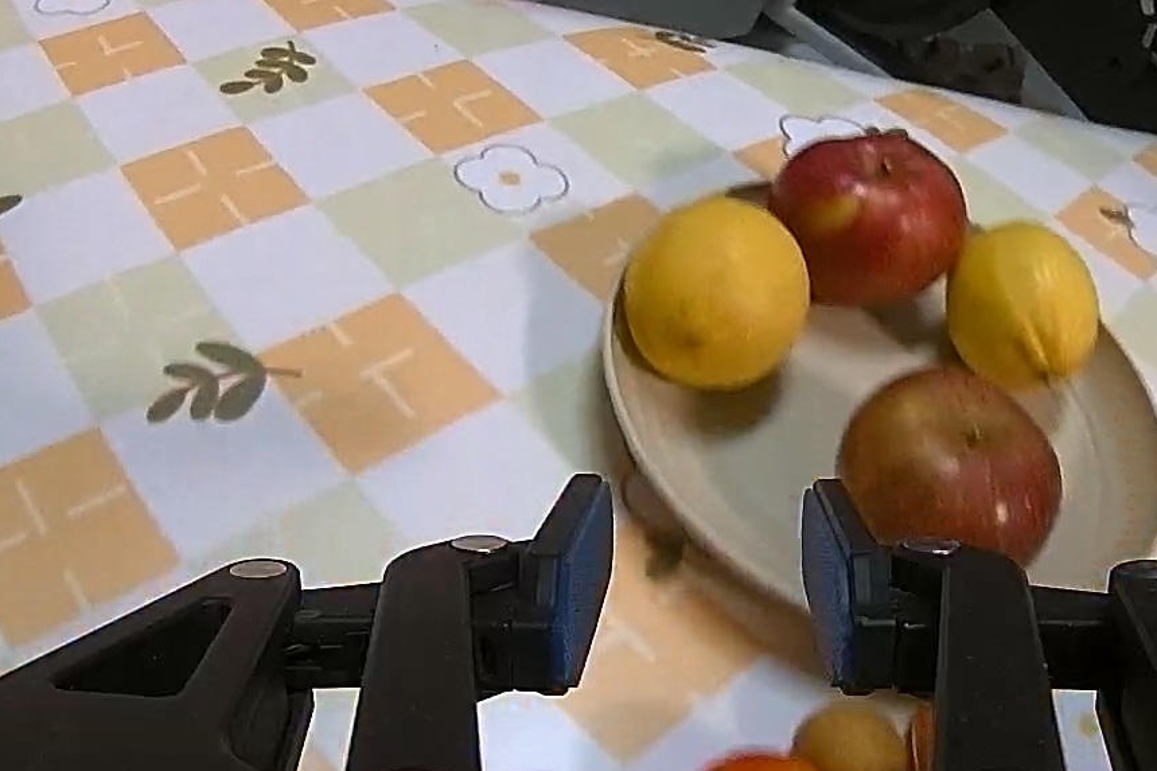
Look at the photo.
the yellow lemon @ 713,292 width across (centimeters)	6
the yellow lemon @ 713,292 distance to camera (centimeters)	29
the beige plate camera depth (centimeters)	30
